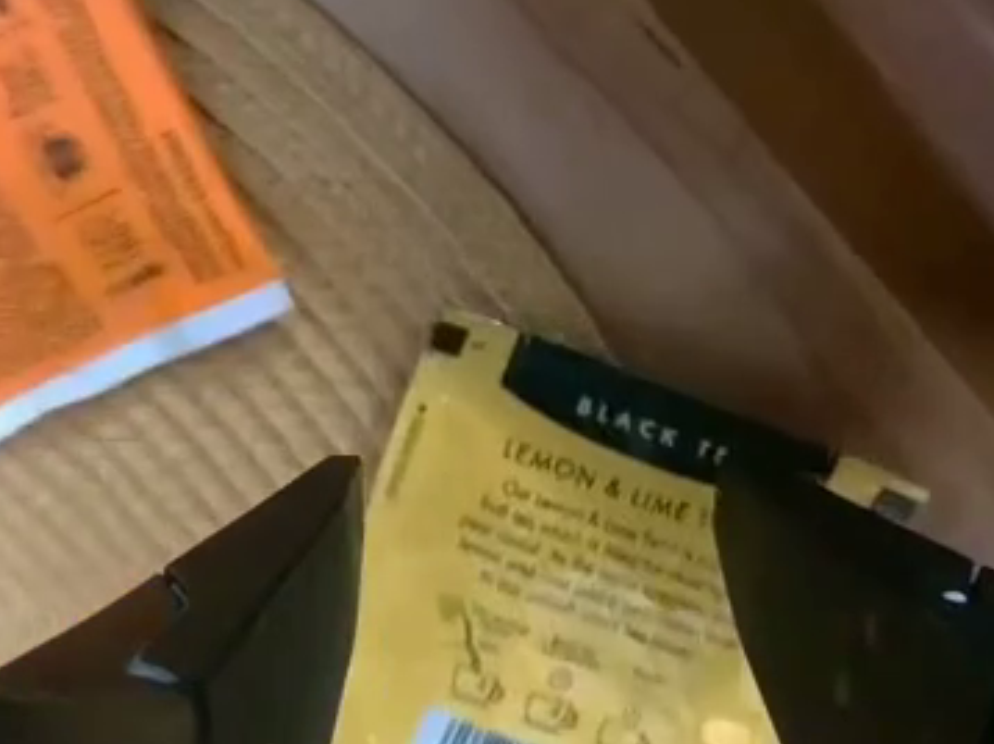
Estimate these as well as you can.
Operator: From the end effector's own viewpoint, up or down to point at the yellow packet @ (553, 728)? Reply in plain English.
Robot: In the camera picture, the jaws need to travel toward the yellow packet @ (553, 728) by going down.
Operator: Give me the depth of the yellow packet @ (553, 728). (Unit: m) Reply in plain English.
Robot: From the viewpoint of this photo, the yellow packet @ (553, 728) is 0.127 metres away.
